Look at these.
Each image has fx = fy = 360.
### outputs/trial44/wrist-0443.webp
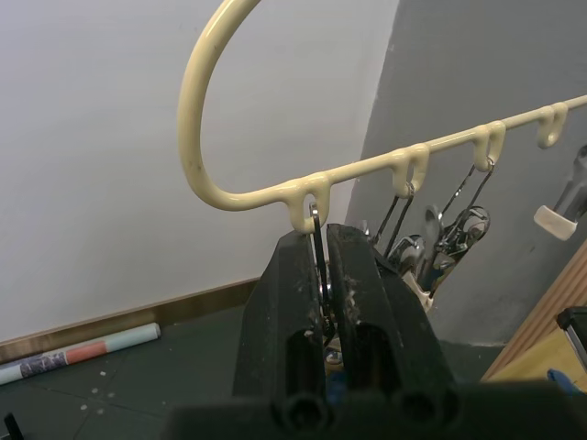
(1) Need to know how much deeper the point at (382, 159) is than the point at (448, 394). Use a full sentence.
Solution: The point at (382, 159) sits deeper in the scene than the point at (448, 394), by 74 millimetres.
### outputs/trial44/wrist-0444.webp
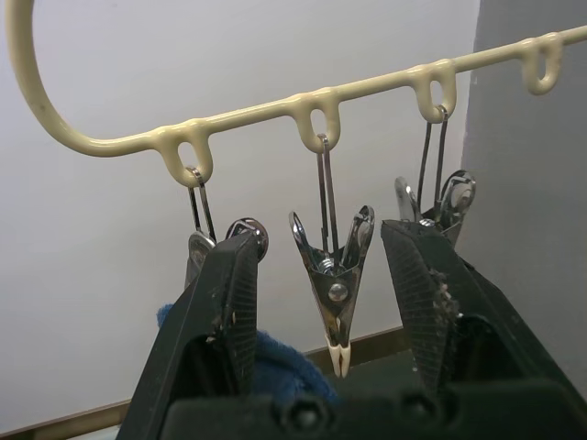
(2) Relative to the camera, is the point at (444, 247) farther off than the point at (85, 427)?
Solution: No.
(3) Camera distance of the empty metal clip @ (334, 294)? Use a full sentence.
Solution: Along the camera's viewing axis, the empty metal clip @ (334, 294) is 146 millimetres out.
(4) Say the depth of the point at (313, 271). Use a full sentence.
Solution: The point at (313, 271) appears at a camera distance of 147 millimetres.
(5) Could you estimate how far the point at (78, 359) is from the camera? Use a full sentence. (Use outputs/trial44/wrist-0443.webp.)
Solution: Along the camera's viewing axis, the point at (78, 359) is 934 millimetres out.
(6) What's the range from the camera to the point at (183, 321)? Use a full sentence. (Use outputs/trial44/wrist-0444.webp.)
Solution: The estimated depth of the point at (183, 321) from the camera is 67 millimetres.
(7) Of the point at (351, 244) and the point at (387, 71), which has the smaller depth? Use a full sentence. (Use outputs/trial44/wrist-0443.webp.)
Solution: From the camera's viewpoint, the closer of the point at (351, 244) and the point at (387, 71) is the point at (351, 244).
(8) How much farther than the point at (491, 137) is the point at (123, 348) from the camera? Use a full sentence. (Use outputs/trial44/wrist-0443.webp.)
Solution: The offset in depth of the point at (123, 348) relative to the point at (491, 137) is 847 millimetres.
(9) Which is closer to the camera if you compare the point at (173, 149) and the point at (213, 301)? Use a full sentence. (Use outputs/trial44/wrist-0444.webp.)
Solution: Between the point at (213, 301) and the point at (173, 149), the nearer to the camera turns out to be the point at (213, 301).
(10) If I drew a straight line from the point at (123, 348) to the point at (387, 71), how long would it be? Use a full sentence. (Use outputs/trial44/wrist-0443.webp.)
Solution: The point at (123, 348) and the point at (387, 71) are 1008 millimetres apart.
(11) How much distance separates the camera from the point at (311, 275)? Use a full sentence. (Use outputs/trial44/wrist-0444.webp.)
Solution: In camera coordinates, the point at (311, 275) has a depth of 149 millimetres.
